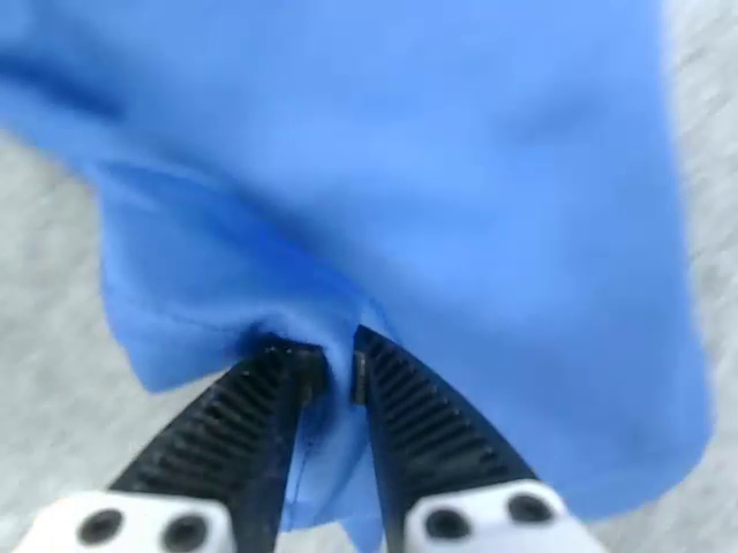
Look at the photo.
From the camera's point of view, which is nearer: point (27, 188) or point (549, 500)?
It's point (549, 500).
From this vantage point, how far off is point (151, 520)? Measure in inches.
2.8 inches.
Along the viewing direction, how far away is point (688, 504)? Measure in inches.
Maybe 7.2 inches.
